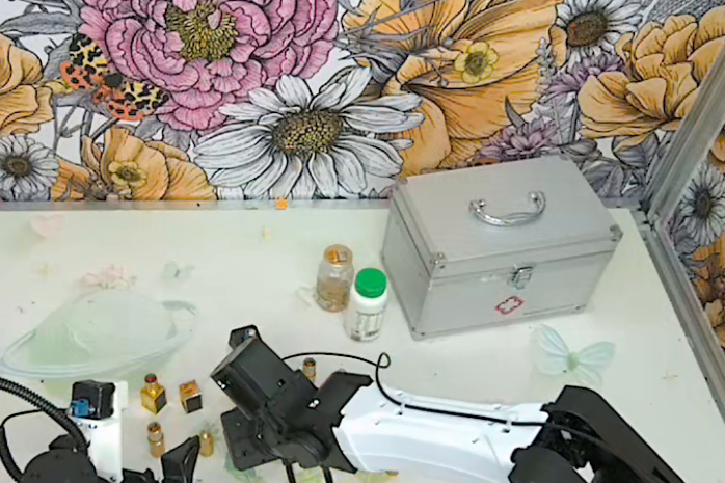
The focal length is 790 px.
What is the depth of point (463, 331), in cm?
109.6
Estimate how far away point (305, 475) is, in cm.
95.6
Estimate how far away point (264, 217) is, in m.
1.264
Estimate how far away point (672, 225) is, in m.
1.265
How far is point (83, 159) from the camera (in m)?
1.209
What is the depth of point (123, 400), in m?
0.721
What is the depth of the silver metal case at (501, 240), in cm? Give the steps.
Edges: (489, 161), (513, 320)
Physical span ~ 21.7 cm
Span in the image = sqrt((513 - 489)**2 + (320 - 161)**2) = 161 px
Distance = focal length * physical span / span in the image = 790 * 21.7 / 161 = 106.5 cm
